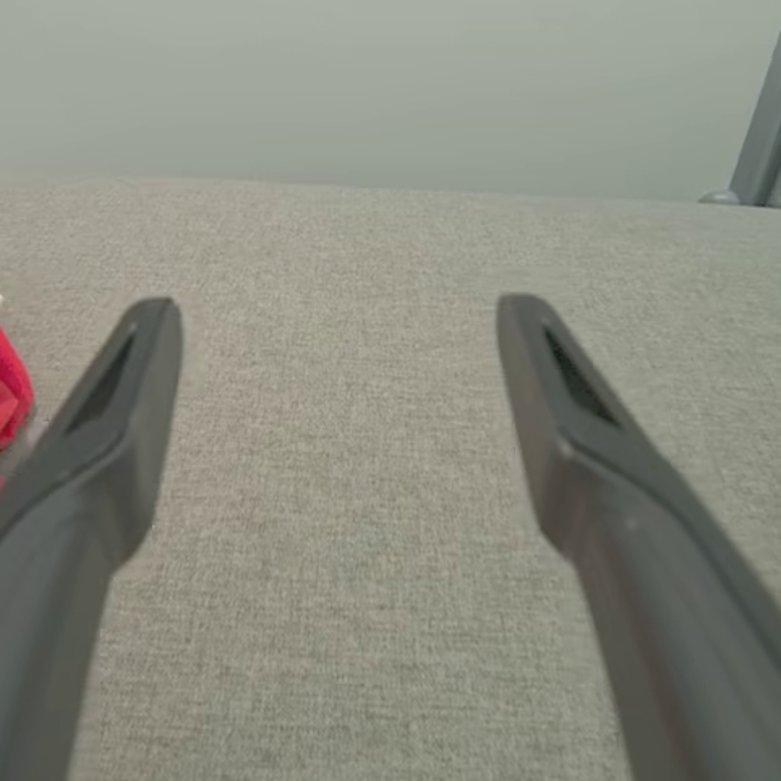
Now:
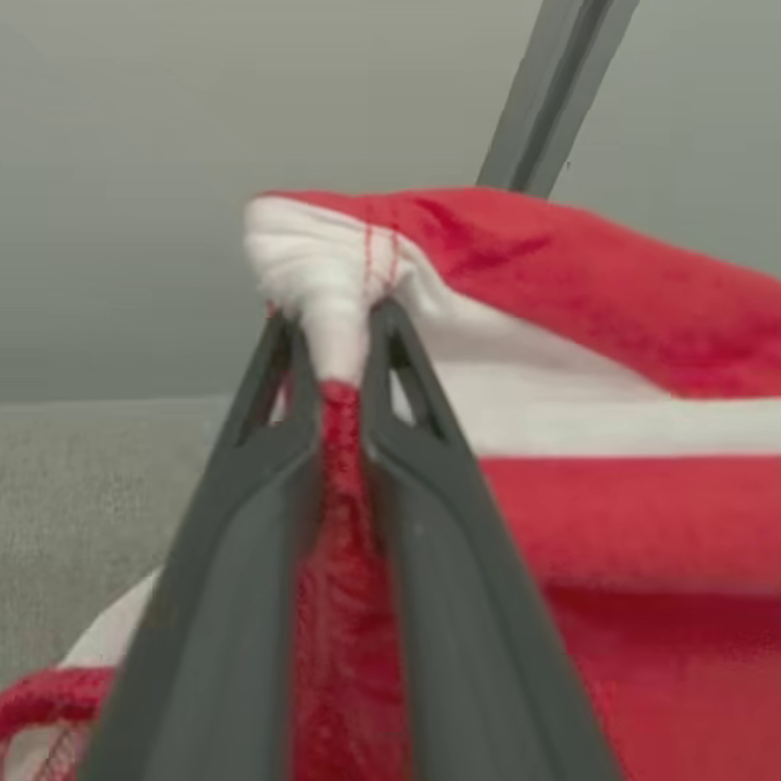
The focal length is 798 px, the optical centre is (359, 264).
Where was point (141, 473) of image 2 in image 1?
[615, 209]
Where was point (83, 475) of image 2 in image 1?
[585, 207]
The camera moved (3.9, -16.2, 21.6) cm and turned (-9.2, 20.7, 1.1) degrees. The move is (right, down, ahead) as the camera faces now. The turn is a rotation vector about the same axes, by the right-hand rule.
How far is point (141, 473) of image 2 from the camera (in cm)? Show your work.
Same point in image 1: (615, 209)
Lens distortion: small
With the camera's turn undone = (615, 209) rotated by (9.2, -20.7, -1.1) degrees = (318, 80)
Disparity in y = 80 - 473 = -393 px
Pixels from centre = 80 - 264 = -184 px
Depth = (focal length * move down - pixels from centre * move ahead) / disparity = (798 * (-16.2) - (-184) * 21.6) / (-393) = (-12927.6 - (-3974.4)) / (-393) = -8953.2 / (-393) = 22.8 cm
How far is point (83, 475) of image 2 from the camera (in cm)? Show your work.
Same point in image 1: (585, 207)
Lens distortion: small
With the camera's turn undone = (585, 207) rotated by (9.2, -20.7, -1.1) degrees = (290, 77)
Disparity in y = 77 - 475 = -398 px
Pixels from centre = 77 - 264 = -187 px
Depth = (focal length * move down - pixels from centre * move ahead) / disparity = (798 * (-16.2) - (-187) * 21.6) / (-398) = (-12927.6 - (-4039.2)) / (-398) = -8888.4 / (-398) = 22.3 cm
